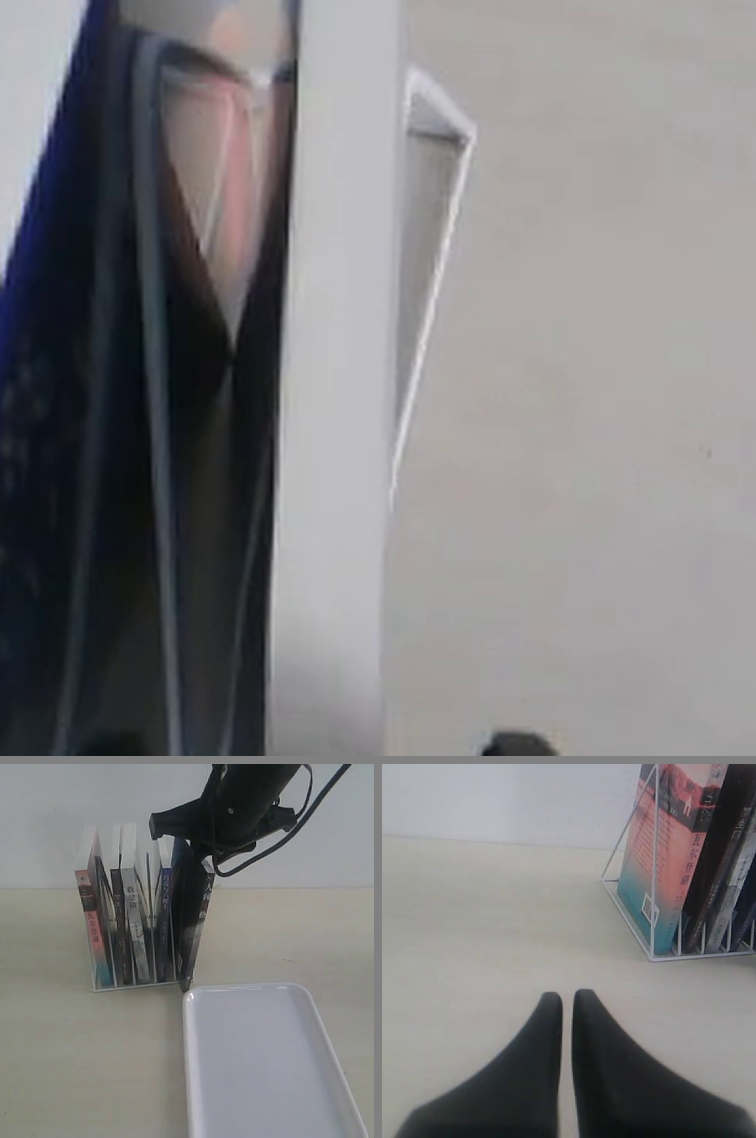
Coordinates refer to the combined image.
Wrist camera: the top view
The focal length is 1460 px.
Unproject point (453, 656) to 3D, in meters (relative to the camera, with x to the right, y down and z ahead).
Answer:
(0.018, 0.064, 0.337)

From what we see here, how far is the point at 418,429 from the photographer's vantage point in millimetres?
355

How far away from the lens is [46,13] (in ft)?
0.489

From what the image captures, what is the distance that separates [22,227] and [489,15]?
27.1cm

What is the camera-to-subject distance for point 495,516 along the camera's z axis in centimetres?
34.7

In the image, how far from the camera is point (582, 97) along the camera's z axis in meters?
0.383

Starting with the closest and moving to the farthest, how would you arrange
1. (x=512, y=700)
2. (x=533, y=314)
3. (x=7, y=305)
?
(x=7, y=305), (x=512, y=700), (x=533, y=314)

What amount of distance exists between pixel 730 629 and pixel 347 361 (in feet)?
0.751

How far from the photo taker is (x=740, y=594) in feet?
1.110

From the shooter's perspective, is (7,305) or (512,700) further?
(512,700)

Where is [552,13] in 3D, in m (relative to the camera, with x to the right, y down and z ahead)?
(0.045, -0.095, 0.392)

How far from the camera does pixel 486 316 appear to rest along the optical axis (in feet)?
1.196

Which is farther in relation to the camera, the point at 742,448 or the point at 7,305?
the point at 742,448

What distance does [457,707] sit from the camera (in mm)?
333

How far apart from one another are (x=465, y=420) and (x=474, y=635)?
5.2cm

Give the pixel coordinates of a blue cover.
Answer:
[19, 516]

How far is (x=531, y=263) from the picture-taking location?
36.8cm

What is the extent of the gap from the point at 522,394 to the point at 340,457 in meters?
0.234
